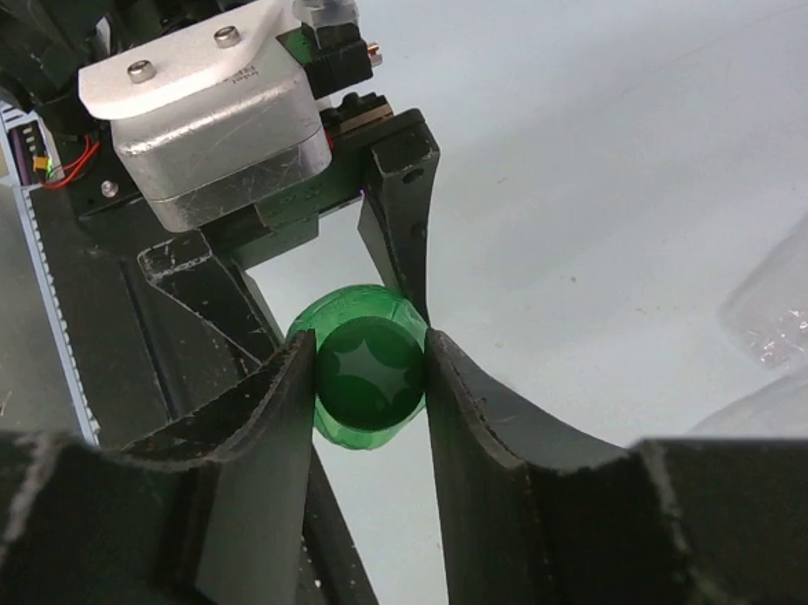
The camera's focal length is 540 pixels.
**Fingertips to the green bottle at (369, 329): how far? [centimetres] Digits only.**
1.3

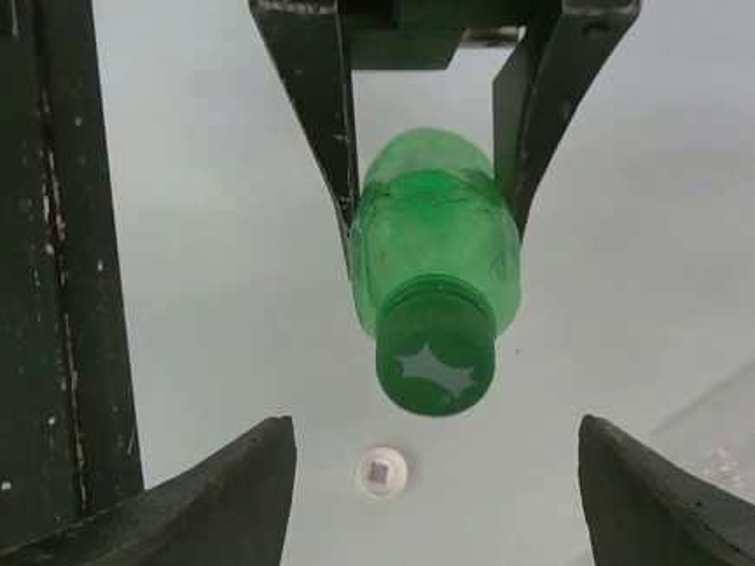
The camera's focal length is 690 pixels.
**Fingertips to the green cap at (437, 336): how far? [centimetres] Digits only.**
2.3

